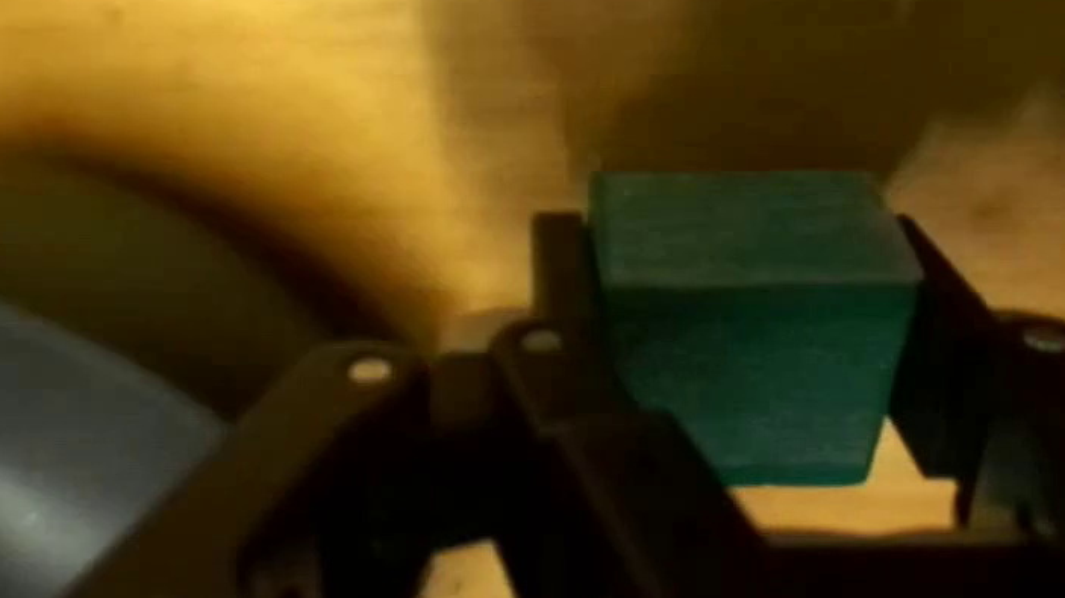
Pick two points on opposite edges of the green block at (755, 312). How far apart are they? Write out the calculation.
True size ~ 4.5 cm
Endpoints: (755, 173), (755, 485)
Size in pixels = 485 - 173 = 312 px
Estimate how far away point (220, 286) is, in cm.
18.2
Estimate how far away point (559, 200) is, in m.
0.208
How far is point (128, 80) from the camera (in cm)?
20.7
